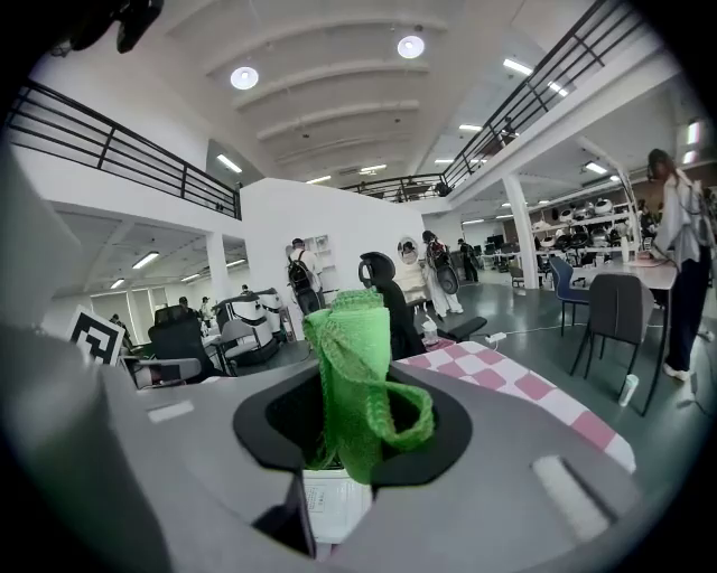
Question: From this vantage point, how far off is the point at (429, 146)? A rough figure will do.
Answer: 14 feet

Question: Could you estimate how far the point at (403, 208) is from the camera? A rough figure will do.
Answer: 11 feet

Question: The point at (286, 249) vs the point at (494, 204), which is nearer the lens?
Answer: the point at (286, 249)

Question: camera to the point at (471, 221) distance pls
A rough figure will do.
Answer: 15 feet

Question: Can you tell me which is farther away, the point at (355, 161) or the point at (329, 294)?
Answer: the point at (355, 161)

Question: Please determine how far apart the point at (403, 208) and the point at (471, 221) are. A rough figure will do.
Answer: 9 feet

